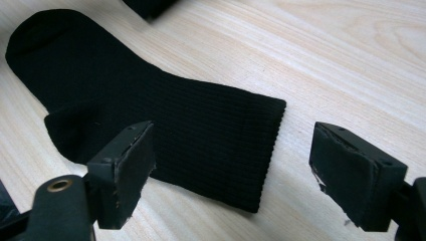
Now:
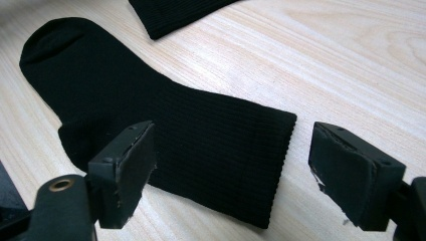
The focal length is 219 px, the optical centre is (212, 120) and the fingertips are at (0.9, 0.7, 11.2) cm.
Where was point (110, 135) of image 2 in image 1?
[98, 124]
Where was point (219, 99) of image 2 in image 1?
[209, 88]
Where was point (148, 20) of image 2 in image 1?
[139, 4]
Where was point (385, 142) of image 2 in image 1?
[373, 126]
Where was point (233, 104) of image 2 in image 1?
[223, 92]
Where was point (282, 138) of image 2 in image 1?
[272, 123]
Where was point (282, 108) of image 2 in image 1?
[272, 96]
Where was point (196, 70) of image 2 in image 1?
[186, 60]
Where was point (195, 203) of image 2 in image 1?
[185, 190]
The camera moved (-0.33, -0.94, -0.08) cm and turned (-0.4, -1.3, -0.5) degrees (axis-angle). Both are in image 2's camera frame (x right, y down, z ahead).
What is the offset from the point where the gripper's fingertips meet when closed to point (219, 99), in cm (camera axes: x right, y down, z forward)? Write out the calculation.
Same point in image 1: (209, 88)
Lens distortion: small
Without the rotation = (209, 88) rotated by (0.4, 1.3, 0.5) degrees = (214, 86)
Parallax in y = 86 - 99 = -13 px
Pixels from centre = 86 - 120 = -34 px
Depth = (focal length * move down - pixels from centre * move ahead) / parallax = (219 * (-0.94) - (-34) * (-0.08)) / (-13) = (-205.86 - 2.72) / (-13) = -208.58 / (-13) = 16.0 cm
Right of the camera = (x - centre x) * depth / focal length = (219 - 212) * 16.0 / 219 = 0.5 cm
Down from the camera = (y - centre y) * depth / focal length = (99 - 120) * 16.0 / 219 = -1.5 cm
From the fingertips = (right, down, depth) - fingertips = (0.5, -1.5, 16.0) - (0.9, 0.7, 11.2) = (-0.4, -2.2, 4.8) cm
If I closed now, would that point be between the fingertips? no
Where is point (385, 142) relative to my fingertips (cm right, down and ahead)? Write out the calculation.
Same point in image 1: (373, 126)
Lens distortion: small
Without the rotation = (373, 126) rotated by (0.4, 1.3, 0.5) degrees = (381, 126)
Parallax in y = 126 - 142 = -16 px
Pixels from centre = 126 - 120 = 6 px
Depth = (focal length * move down - pixels from centre * move ahead) / parallax = (219 * (-0.94) - 6 * (-0.08)) / (-16) = (-205.86 - (-0.48)) / (-16) = -205.38 / (-16) = 12.8 cm
Right of the camera = (x - centre x) * depth / focal length = (385 - 212) * 12.8 / 219 = 10.1 cm
Down from the camera = (y - centre y) * depth / focal length = (142 - 120) * 12.8 / 219 = 1.3 cm
From the fingertips = (right, down, depth) - fingertips = (10.1, 1.3, 12.8) - (0.9, 0.7, 11.2) = (9.2, 0.6, 1.6) cm
If I closed now, would that point be between the fingertips? no
